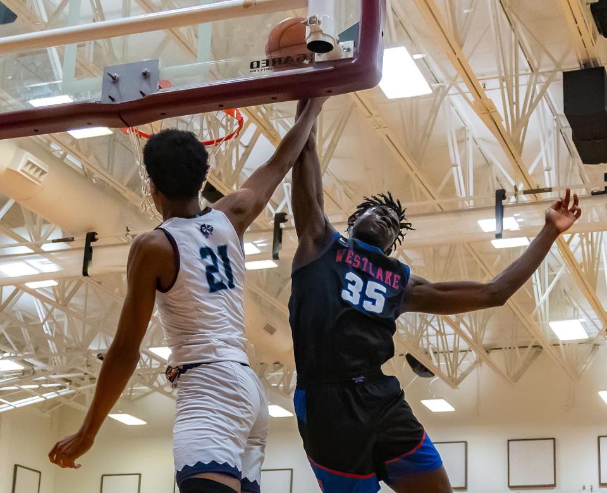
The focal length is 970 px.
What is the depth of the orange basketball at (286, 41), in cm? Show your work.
Edge pixels: (289, 18), (289, 69)
True size ≈ 25.0 cm
Size in pixels = 69 − 18 = 51 px
Depth = focal length × true size / size in pixels = 970 × 25.0 / 51 = 475.5 cm
